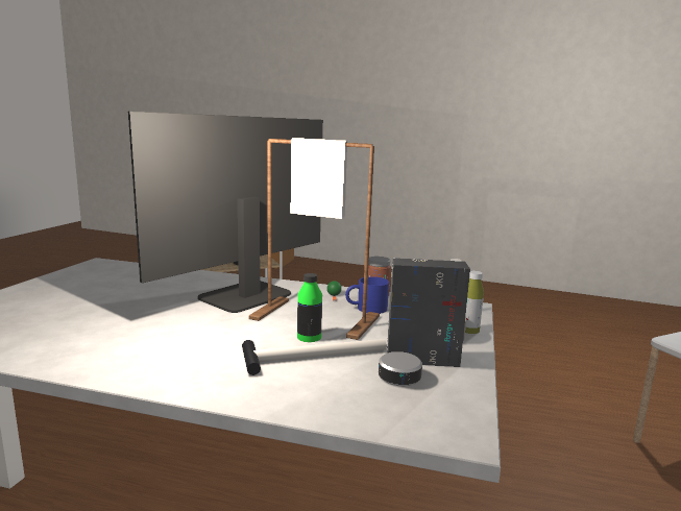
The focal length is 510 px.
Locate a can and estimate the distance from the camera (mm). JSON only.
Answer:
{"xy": [399, 368], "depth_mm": 960}

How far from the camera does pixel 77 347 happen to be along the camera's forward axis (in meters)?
1.082

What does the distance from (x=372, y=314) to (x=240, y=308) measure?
0.342 m

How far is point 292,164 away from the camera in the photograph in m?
1.206

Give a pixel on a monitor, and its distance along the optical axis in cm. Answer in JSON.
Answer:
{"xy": [216, 198], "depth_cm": 128.5}

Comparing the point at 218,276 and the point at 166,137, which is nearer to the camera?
the point at 166,137

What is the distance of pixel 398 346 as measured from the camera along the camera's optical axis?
3.432ft

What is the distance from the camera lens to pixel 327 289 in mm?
1445

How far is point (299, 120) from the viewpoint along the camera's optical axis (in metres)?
1.458

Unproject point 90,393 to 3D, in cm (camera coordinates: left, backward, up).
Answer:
(45.2, -92.2, -25.0)

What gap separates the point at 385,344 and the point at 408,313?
0.116 m

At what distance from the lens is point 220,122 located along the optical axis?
1.252 m

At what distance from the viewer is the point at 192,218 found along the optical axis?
4.071ft

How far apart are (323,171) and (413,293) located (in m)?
0.367

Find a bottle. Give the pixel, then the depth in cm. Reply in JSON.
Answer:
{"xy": [309, 310], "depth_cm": 112.6}

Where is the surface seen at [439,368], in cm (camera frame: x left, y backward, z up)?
(-20.4, -104.1, -23.3)

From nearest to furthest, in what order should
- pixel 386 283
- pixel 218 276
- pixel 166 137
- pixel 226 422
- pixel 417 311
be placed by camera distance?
pixel 226 422
pixel 417 311
pixel 166 137
pixel 386 283
pixel 218 276

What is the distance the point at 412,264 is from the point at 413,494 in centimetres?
112.8

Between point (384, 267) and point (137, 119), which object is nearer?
point (137, 119)

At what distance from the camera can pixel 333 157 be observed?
3.819 ft
